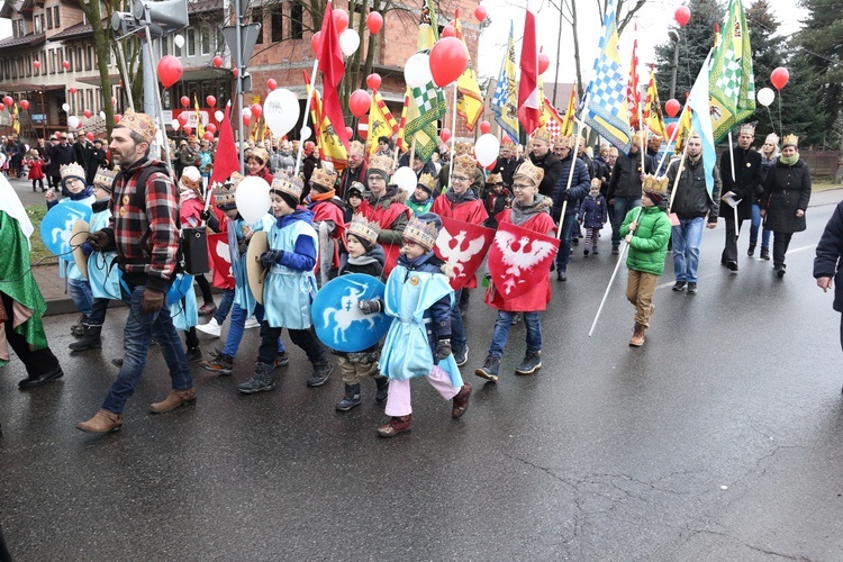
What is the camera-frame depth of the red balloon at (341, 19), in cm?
972.7
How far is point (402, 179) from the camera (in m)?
6.402
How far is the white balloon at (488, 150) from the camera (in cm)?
712.5
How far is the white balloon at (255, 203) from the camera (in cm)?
489.8
